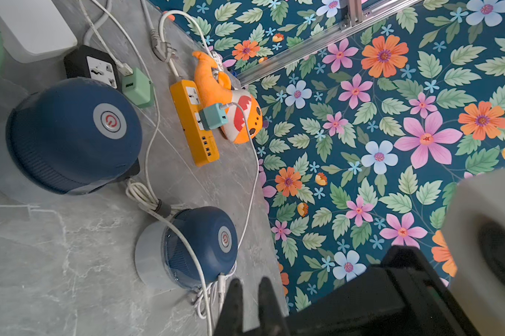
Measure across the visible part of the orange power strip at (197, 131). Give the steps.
Real span: about 15.4 cm
Opposite edges: (180, 81), (208, 162)
Span in pixels = sqrt((208 - 180)^2 + (162 - 81)^2) = 86 px
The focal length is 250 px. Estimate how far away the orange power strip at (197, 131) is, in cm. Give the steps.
Depth = focal length * real span / span in pixels = 250 * 15.4 / 86 = 44.8 cm
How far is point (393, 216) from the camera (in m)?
0.660
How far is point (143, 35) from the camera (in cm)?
45.6
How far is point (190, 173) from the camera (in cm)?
46.4
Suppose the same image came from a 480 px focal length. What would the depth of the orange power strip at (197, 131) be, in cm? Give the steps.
Depth = focal length * real span / span in pixels = 480 * 15.4 / 86 = 86.0 cm
